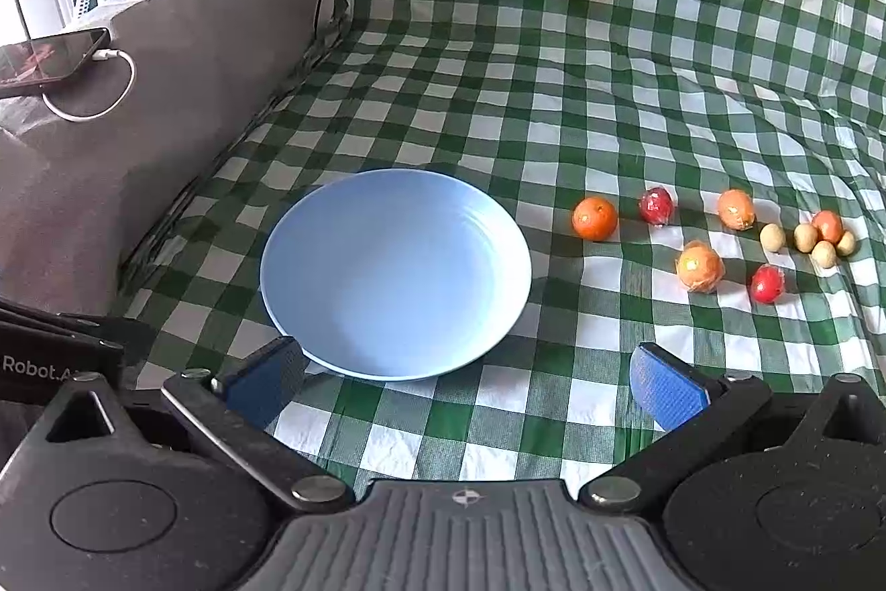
For the empty blue plate, the width is 196 mm.
Of the empty blue plate and the checked cloth, the one sitting further away is the checked cloth.
The real-world distance between the checked cloth @ x=675, y=12 and the empty blue plate @ x=395, y=274 is approximately 520 mm.
